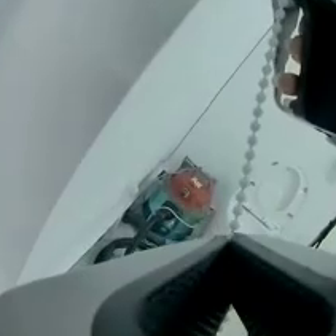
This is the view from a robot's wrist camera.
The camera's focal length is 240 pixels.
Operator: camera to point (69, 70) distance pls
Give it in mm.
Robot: Around 233 millimetres.
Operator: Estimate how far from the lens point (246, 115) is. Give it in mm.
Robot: Around 1470 millimetres.
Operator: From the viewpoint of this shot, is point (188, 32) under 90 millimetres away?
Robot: No.
